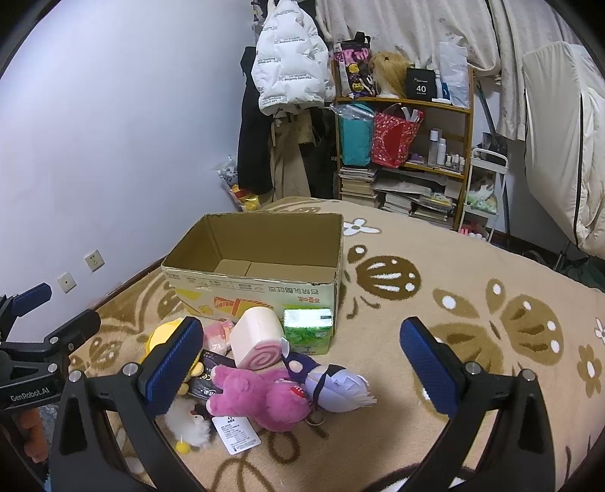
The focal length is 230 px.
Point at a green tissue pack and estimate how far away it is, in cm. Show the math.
Location: (307, 328)
Opposite edges: (284, 332), (333, 331)
Size in pixels = √((333 − 284)² + (332 − 331)²) = 49 px
True size ≈ 5.4 cm
Distance = focal length × true size ÷ size in pixels = 230 × 5.4 ÷ 49 = 25.3 cm
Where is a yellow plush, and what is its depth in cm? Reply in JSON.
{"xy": [165, 330], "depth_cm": 25.6}
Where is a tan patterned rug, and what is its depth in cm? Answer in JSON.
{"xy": [360, 444], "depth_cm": 18.1}
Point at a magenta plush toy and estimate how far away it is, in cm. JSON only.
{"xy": [265, 397], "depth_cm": 20.5}
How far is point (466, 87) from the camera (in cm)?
64.4
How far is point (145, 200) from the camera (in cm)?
97.7
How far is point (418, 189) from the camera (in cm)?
107.2
